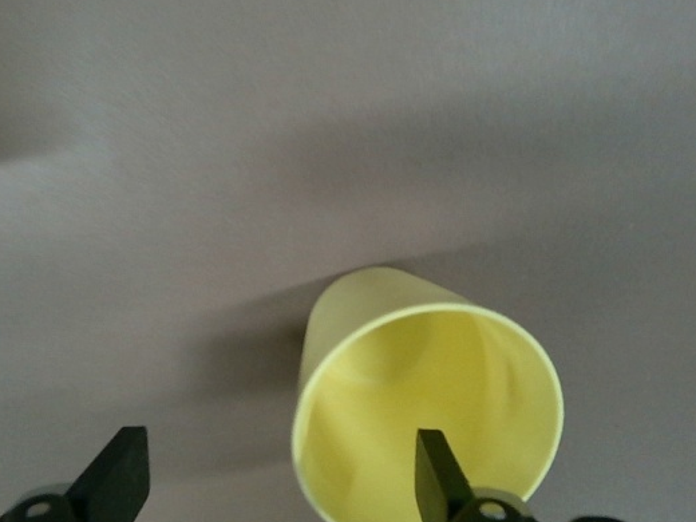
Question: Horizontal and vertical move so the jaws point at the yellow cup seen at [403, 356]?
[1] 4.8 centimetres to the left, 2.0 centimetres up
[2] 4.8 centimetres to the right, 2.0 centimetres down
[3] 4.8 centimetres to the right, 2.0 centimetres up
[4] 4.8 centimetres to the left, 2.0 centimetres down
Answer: 3

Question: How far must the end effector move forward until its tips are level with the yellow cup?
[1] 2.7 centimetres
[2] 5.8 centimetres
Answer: 2

